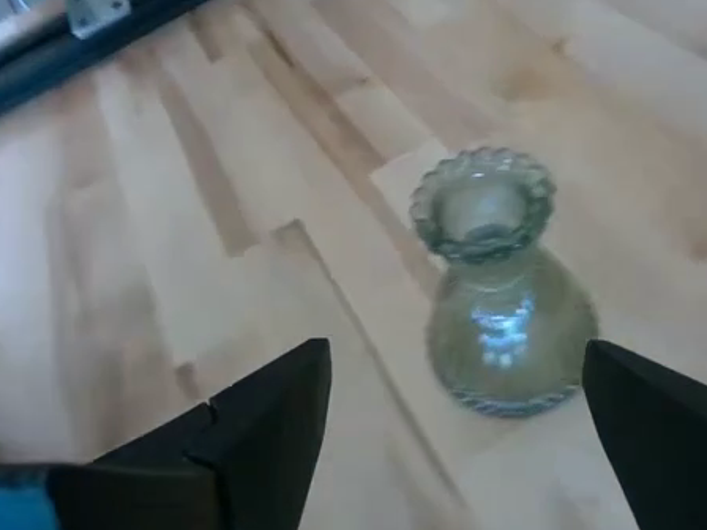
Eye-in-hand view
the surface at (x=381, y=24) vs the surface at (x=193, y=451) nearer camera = the surface at (x=193, y=451)
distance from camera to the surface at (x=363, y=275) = 10 inches
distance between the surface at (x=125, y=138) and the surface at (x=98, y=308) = 6 inches
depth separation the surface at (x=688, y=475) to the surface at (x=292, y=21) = 13 inches
